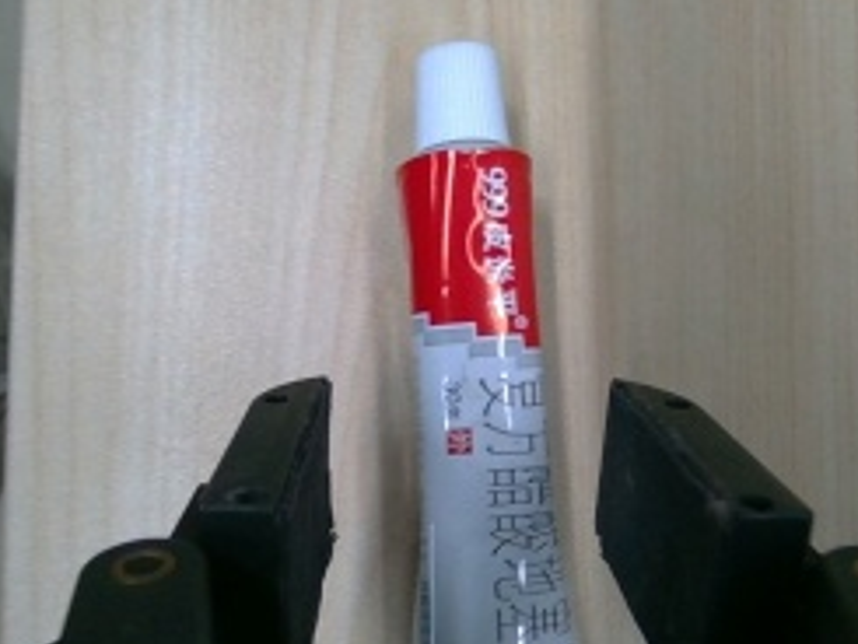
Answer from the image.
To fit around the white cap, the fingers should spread 12 mm.
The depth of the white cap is 114 mm.
